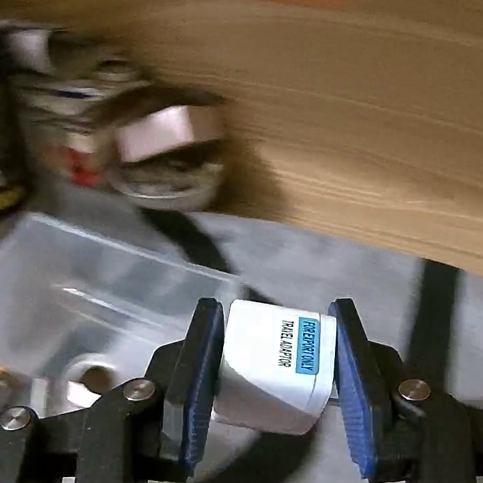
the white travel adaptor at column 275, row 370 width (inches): 1.1
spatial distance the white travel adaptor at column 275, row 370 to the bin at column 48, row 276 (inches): 10.2
